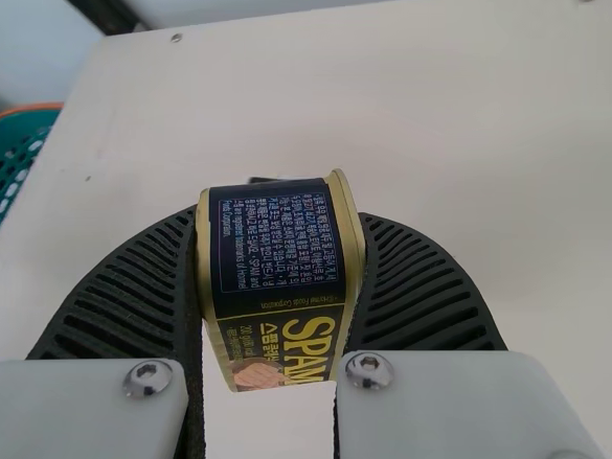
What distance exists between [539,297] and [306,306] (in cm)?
20.4

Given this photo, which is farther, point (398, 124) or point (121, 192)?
point (121, 192)

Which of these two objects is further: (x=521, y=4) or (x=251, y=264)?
(x=521, y=4)

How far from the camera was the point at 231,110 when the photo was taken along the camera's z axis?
0.426 meters

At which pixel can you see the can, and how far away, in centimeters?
[280,275], 10.8 centimeters

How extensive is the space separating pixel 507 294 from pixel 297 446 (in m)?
0.173

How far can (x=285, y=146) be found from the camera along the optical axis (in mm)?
379

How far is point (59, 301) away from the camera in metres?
0.430

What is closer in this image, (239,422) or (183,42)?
(239,422)

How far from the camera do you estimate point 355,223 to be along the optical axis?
11.3cm

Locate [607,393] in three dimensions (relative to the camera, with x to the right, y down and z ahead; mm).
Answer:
(165, 90, 222)

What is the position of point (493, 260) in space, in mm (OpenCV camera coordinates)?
(124, 21, 271)

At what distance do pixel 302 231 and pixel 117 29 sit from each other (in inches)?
23.70

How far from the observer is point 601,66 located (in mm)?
284

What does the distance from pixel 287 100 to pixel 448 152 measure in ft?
0.551

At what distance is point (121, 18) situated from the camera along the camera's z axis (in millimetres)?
563

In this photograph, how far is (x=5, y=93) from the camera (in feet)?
3.464

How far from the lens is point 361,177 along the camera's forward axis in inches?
13.17
